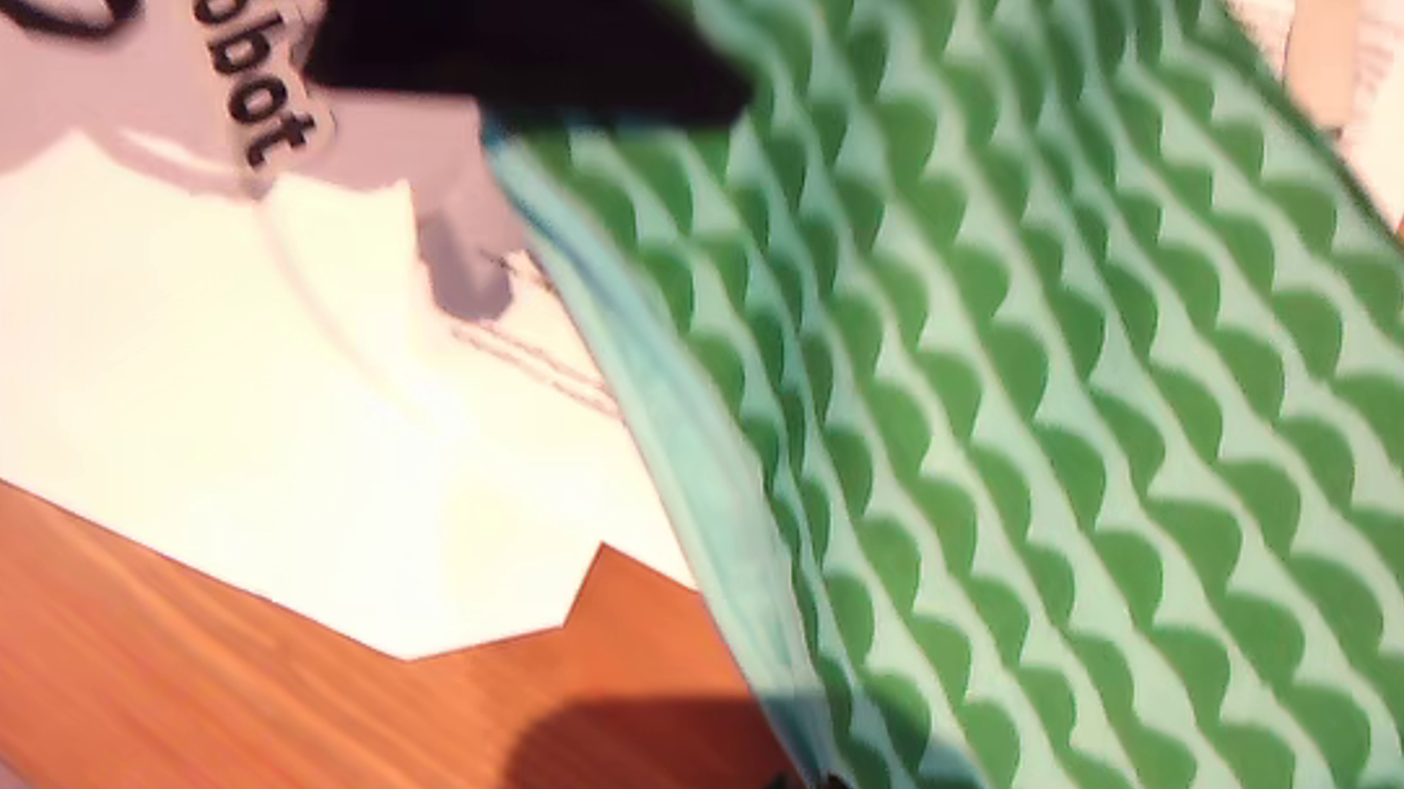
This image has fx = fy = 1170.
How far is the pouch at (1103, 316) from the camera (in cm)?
27.0
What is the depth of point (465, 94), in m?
0.23
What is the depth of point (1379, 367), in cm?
25.2
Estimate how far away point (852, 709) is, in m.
0.23
